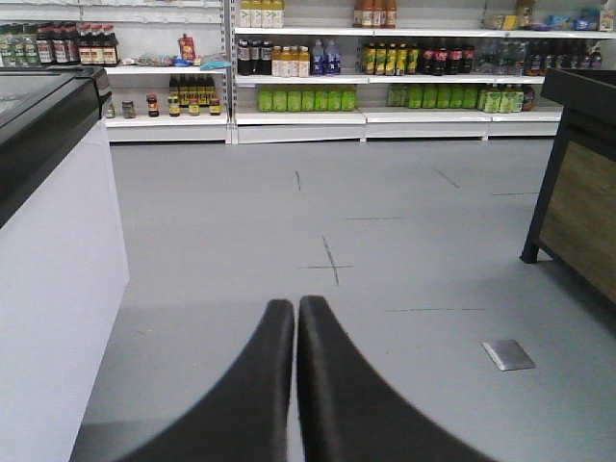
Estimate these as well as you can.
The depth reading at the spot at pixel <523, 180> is 270 centimetres.
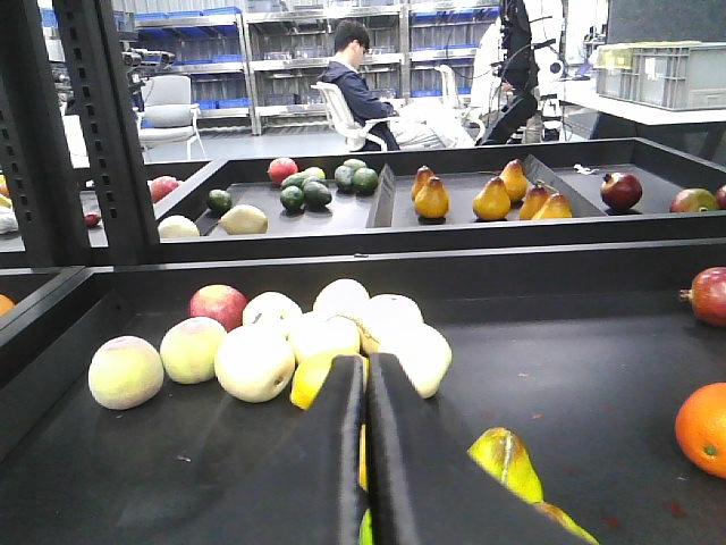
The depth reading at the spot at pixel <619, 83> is 239 centimetres.
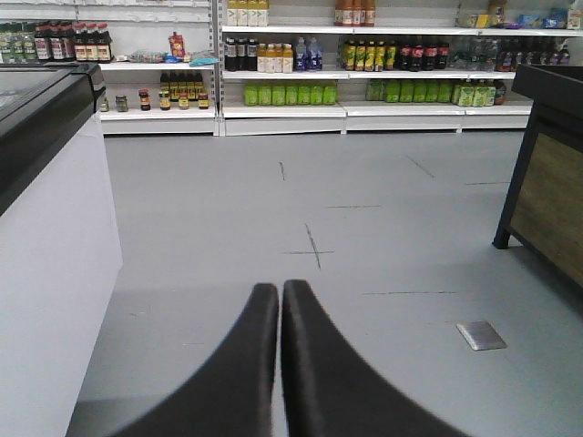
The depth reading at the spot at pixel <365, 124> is 326 centimetres.
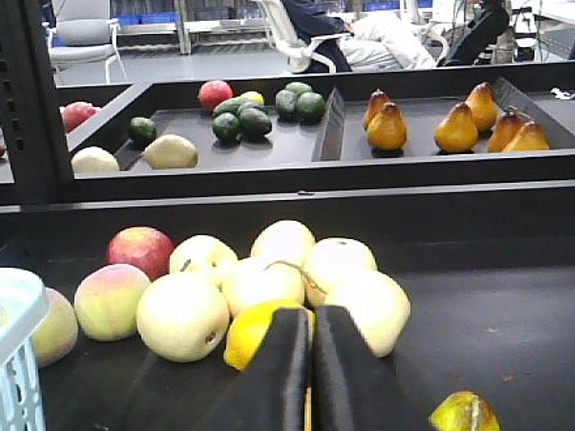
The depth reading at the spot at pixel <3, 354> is 40 centimetres.
